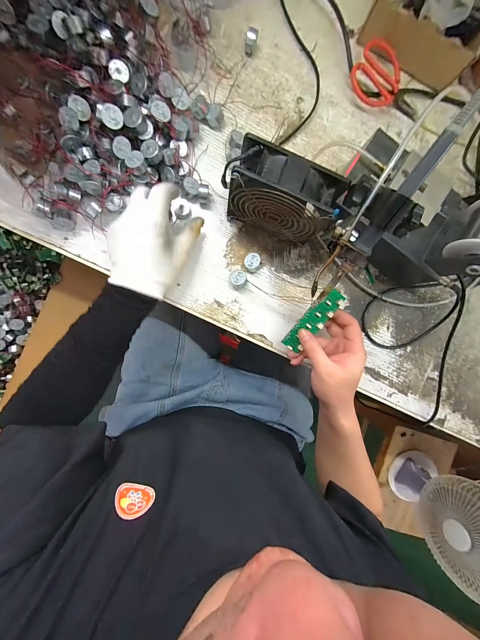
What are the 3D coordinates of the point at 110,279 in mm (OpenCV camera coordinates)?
(-154, -48, 288)

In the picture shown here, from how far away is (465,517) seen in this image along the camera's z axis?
1.647 ft

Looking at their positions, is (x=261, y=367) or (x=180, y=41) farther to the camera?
(x=261, y=367)

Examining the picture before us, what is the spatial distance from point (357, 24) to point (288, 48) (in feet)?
0.37

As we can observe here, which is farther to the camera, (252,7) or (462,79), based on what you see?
(462,79)

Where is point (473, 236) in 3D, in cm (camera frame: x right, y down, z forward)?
(26.8, -9.6, 27.7)

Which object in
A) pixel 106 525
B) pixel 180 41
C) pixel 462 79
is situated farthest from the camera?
pixel 462 79

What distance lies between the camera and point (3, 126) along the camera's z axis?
0.954ft

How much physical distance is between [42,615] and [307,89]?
61.1cm

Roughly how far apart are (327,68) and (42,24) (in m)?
0.38

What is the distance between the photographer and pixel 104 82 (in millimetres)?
302

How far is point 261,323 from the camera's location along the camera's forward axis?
36.4cm

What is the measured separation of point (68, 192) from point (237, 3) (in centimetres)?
36.0

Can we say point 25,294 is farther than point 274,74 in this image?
Yes

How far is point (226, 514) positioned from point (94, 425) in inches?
7.60

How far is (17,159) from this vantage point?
30.3 centimetres

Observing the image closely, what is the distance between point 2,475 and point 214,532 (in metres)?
0.22

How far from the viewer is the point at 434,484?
59.2 cm

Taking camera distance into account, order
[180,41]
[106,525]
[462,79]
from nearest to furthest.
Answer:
[106,525]
[180,41]
[462,79]

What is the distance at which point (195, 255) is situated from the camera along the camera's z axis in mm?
352

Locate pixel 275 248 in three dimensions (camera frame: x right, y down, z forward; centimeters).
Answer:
(5.3, -10.8, 36.3)

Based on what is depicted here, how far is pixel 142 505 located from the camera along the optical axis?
0.24m

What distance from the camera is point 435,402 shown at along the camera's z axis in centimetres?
38.3
